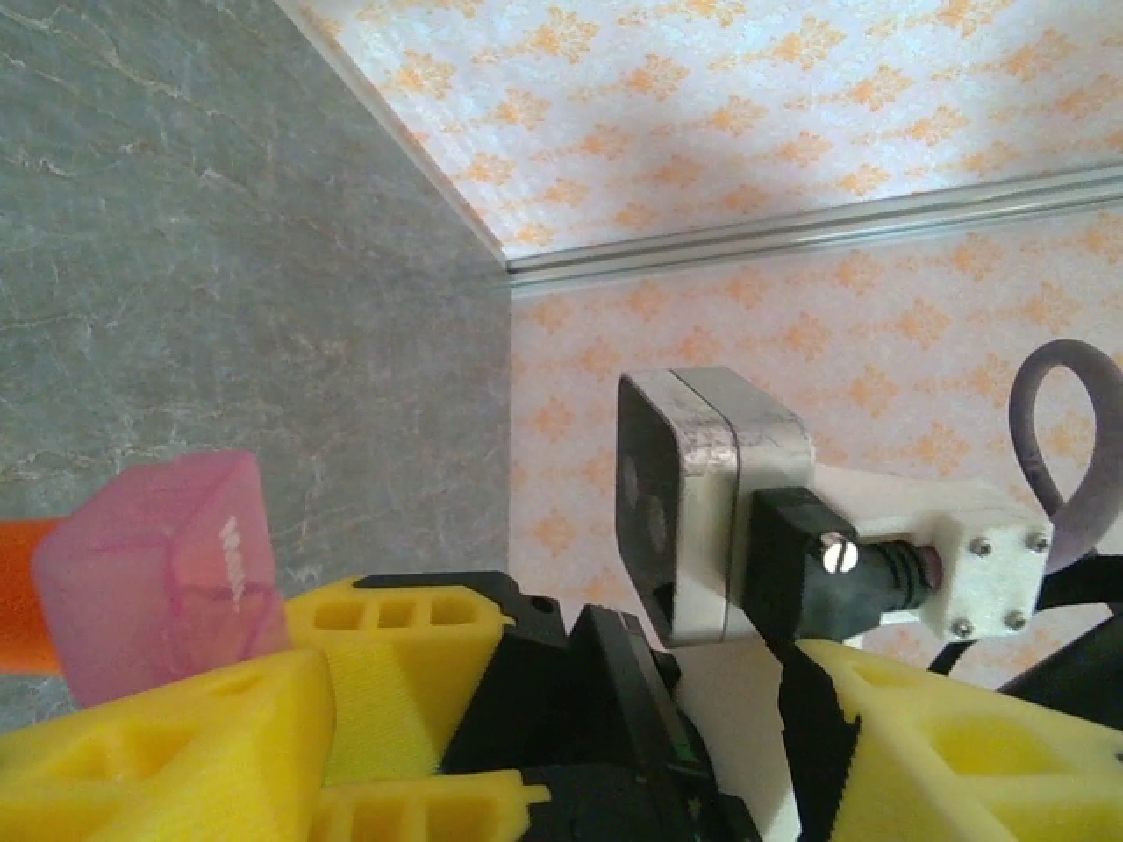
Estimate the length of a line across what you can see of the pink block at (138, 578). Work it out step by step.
Real span ≈ 3.6 cm
Opposite edges: (43, 606), (271, 541)
Span in the image = √((271 - 43)² + (606 - 541)²) = 237 px
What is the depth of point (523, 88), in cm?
60.4
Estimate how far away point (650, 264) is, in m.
0.855
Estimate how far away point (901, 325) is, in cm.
76.7
